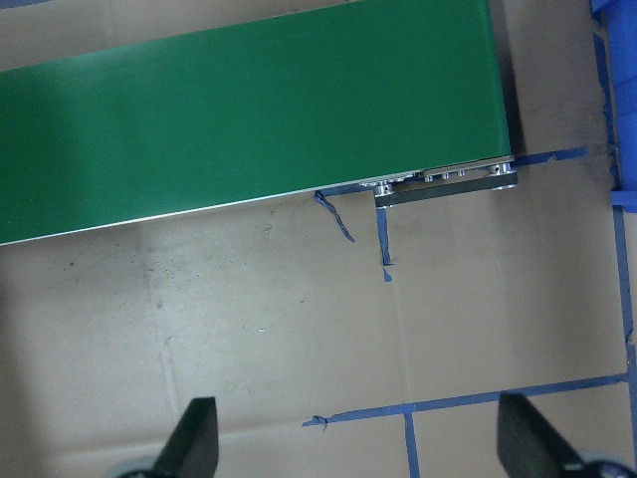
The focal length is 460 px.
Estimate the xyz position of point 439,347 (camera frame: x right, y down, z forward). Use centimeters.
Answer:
(12.5, 11.3, 48.6)

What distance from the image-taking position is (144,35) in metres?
0.470

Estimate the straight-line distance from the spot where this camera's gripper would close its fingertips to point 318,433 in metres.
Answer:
0.371

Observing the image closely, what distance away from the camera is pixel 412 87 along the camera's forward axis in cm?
39.8

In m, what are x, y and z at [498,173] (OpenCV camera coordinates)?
(0.154, -0.056, 0.401)

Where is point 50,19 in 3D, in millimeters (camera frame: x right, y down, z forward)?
(-277, -225, 471)

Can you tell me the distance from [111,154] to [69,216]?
0.068 metres

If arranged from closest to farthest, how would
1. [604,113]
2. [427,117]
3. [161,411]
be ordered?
1. [427,117]
2. [604,113]
3. [161,411]

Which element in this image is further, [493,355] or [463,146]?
[493,355]

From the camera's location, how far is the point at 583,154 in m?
0.466

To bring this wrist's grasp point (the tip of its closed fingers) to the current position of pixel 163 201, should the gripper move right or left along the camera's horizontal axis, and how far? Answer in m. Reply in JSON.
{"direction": "left", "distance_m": 0.151}

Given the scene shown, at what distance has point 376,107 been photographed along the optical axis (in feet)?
1.312

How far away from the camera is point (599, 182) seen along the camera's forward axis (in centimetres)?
46.7

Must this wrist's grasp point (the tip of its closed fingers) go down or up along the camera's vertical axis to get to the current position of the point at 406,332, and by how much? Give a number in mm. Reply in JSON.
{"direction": "down", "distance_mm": 40}

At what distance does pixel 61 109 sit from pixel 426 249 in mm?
369

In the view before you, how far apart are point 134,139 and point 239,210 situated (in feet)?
0.400

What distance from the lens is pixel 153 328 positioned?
495 mm

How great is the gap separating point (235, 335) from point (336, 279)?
0.124 metres

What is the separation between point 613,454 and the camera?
0.490 m

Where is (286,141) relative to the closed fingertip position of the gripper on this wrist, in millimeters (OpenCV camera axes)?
(-42, -142, 244)

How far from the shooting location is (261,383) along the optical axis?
19.54 inches

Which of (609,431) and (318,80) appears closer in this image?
(318,80)

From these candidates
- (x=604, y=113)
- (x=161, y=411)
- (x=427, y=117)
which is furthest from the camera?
(x=161, y=411)

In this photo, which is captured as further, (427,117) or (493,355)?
(493,355)

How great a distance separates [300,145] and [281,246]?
0.121 meters

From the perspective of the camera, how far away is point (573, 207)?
470 mm

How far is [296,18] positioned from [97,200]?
23.7cm
